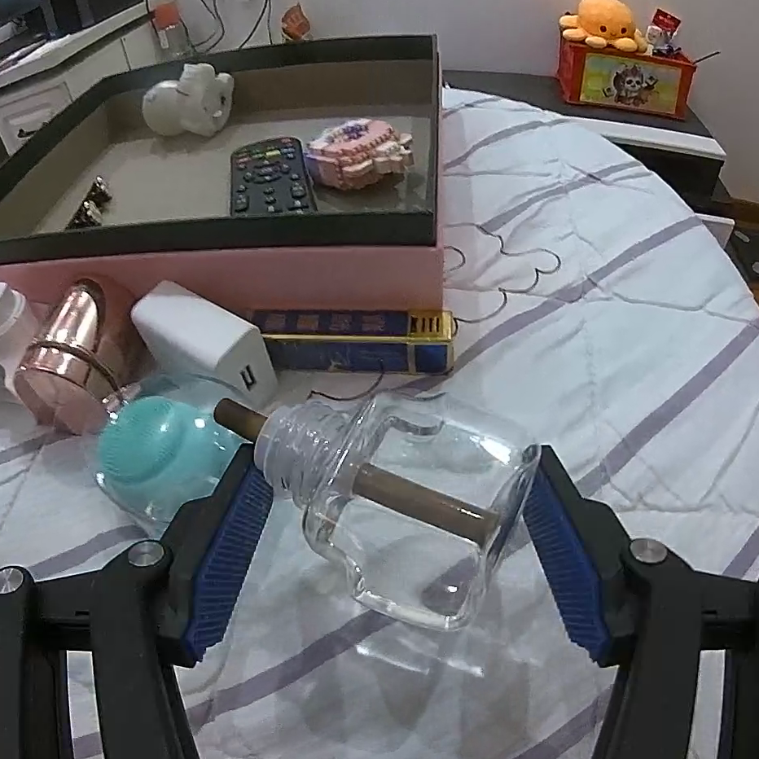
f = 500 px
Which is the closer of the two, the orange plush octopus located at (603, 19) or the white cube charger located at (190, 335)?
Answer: Pretty sure it's the white cube charger.
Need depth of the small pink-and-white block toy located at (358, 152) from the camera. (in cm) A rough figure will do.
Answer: About 25 cm.
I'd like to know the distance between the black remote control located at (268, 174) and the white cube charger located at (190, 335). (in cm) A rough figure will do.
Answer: Roughly 13 cm.
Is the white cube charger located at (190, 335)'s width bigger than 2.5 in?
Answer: no
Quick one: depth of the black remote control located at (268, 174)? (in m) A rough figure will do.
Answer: The depth is 0.26 m.
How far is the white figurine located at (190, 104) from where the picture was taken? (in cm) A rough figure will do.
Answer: 31 cm.
